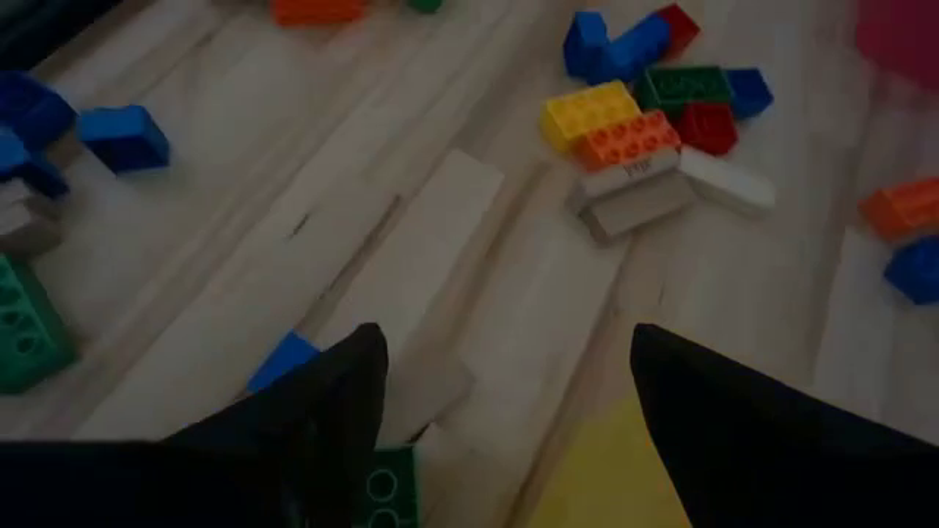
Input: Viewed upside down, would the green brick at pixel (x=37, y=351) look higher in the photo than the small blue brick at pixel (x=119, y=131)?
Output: yes
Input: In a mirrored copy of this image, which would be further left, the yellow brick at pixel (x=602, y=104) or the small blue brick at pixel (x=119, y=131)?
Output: the yellow brick
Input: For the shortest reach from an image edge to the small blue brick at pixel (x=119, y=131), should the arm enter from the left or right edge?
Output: left
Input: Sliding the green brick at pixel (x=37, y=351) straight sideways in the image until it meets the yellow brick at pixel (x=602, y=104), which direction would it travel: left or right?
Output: right
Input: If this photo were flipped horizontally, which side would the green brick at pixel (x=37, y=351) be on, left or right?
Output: right
